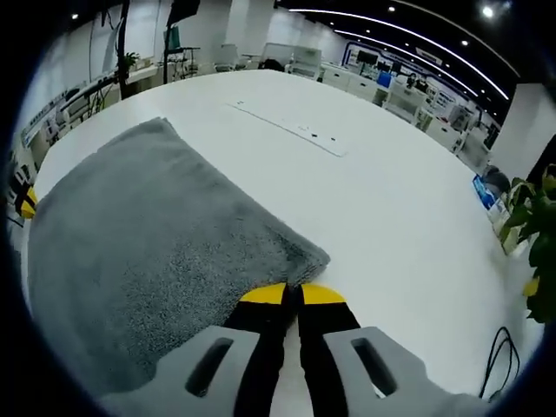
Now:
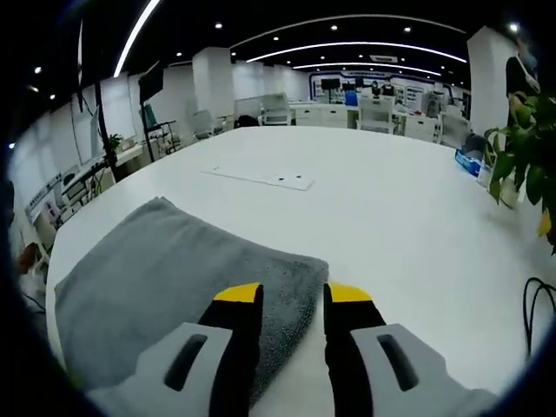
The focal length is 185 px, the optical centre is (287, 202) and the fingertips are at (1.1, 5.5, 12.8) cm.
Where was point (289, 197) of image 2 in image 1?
[317, 158]
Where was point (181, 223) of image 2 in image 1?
[175, 153]
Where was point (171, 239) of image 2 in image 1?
[162, 168]
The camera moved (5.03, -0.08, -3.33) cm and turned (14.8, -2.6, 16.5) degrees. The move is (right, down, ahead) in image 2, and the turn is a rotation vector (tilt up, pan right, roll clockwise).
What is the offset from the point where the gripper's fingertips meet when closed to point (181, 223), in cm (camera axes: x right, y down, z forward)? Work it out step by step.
Same point in image 1: (175, 153)
Lens distortion: too large to triangulate
Depth by eye ≈ 25.3 cm
Right of the camera ≈ -16.7 cm
Down from the camera ≈ 3.4 cm
Offset = (right, down, depth) − fingertips = (-16.7, 3.4, 25.3) − (1.1, 5.5, 12.8) = (-17.8, -2.1, 12.5) cm
Is that point where the fingertips would close? no
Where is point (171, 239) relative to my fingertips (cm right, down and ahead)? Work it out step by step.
Same point in image 1: (162, 168)
Lens distortion: too large to triangulate
Depth by eye ≈ 22.2 cm
Right of the camera ≈ -16.6 cm
Down from the camera ≈ 5.3 cm
Offset = (right, down, depth) − fingertips = (-16.6, 5.3, 22.2) − (1.1, 5.5, 12.8) = (-17.7, -0.2, 9.4) cm
Is that point where the fingertips would close? no
